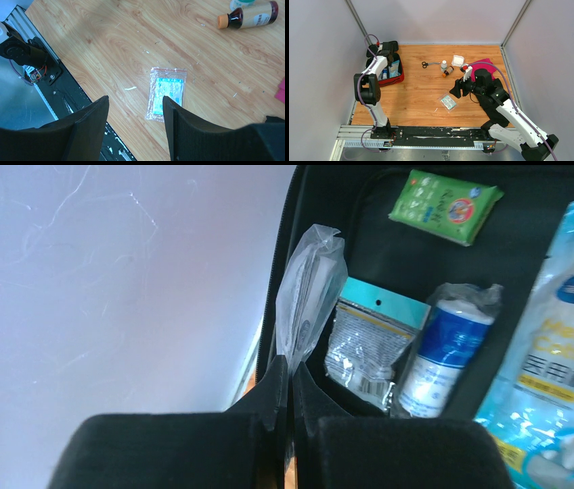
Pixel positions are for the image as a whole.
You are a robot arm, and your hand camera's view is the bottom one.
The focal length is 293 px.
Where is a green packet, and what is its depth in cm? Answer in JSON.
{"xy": [443, 205], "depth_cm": 19.0}
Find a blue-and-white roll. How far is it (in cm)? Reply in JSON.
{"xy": [443, 348], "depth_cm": 18.8}
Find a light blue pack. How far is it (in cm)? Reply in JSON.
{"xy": [548, 354], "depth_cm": 16.7}
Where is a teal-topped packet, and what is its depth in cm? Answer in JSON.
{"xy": [369, 343], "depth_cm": 23.7}
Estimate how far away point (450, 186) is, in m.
0.187
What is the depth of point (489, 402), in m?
0.190
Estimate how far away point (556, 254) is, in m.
0.167
